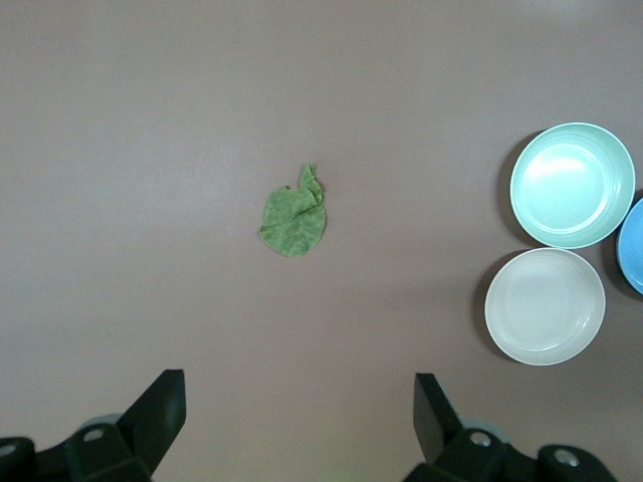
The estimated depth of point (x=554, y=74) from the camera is 61.5 cm.
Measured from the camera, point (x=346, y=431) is 68.0 cm away.
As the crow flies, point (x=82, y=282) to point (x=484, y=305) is 67.9 cm.
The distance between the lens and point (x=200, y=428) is 67.9 cm.
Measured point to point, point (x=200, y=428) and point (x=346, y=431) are 25.6 cm apart.
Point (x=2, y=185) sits 63.2 cm from the camera.
